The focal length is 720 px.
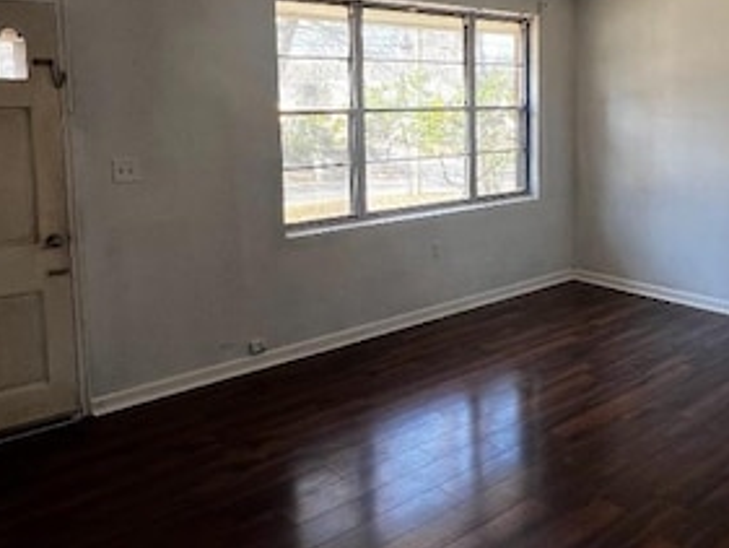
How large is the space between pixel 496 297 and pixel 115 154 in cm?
300

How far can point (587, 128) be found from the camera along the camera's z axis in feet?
18.4

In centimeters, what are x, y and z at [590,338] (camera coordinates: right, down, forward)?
(143, 38, 455)

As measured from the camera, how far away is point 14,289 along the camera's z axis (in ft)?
11.2

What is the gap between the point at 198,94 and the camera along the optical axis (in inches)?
148

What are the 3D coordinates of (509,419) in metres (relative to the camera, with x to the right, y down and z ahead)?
(0.70, 0.66, 3.52)

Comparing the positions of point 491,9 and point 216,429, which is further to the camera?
point 491,9

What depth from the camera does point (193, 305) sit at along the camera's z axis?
3959 mm

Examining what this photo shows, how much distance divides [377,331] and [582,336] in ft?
4.30

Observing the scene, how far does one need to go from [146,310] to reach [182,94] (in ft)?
3.70

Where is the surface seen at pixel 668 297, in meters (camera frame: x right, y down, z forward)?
(2.27, 0.15, 5.30)

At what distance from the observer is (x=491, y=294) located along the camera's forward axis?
17.7 ft

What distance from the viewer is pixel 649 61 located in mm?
5006

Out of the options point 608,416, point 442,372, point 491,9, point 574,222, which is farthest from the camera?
point 574,222

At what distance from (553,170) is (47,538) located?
14.0ft

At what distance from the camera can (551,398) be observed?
3721 millimetres

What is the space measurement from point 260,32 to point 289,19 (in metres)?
0.27

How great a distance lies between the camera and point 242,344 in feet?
13.7

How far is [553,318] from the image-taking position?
16.4 ft

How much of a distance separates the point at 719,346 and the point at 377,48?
9.25 feet

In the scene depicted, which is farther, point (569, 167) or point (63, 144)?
point (569, 167)

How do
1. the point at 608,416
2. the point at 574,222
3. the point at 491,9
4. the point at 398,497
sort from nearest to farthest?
the point at 398,497, the point at 608,416, the point at 491,9, the point at 574,222

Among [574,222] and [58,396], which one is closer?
[58,396]
